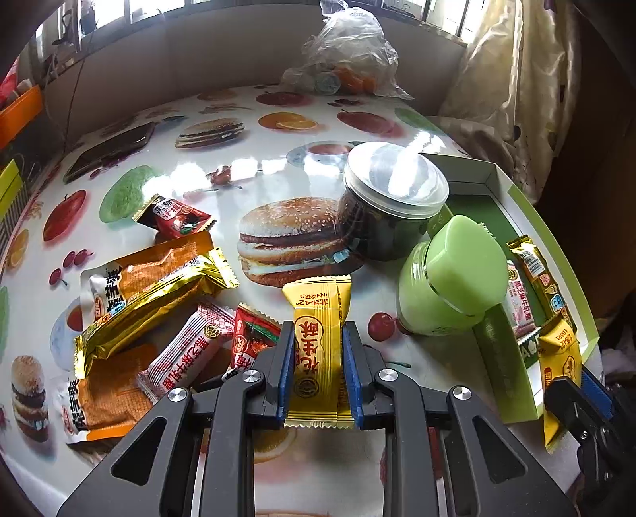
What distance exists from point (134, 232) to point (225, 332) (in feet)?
0.445

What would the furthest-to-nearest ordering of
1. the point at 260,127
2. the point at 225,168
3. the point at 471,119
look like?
the point at 471,119
the point at 260,127
the point at 225,168

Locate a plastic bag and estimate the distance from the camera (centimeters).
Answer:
(346,60), 30.9 centimeters

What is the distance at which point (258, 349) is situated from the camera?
0.373 feet

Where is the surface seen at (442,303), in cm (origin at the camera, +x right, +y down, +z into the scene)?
(6.3, 1.8, 10.9)

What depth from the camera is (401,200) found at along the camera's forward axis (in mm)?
123

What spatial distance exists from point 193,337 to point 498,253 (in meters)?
0.170

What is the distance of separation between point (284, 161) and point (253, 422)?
0.742ft

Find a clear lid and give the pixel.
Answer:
(394, 199)

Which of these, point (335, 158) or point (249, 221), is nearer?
point (249, 221)

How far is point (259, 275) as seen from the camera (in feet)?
0.516

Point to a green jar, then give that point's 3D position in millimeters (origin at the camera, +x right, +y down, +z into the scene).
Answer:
(449, 286), at (62, 9, 102)

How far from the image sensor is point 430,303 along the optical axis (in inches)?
4.50

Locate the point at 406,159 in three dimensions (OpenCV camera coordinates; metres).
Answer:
(0.061, -0.073, 0.147)

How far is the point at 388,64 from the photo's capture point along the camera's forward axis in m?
0.294

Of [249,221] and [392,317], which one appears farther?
[249,221]

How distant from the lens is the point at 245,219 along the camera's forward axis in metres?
0.183

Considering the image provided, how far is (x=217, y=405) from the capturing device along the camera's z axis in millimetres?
62

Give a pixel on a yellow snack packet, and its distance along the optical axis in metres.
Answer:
[318,302], 0.119 metres

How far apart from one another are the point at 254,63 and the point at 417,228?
49.7cm

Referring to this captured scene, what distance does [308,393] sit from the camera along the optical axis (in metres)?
0.101
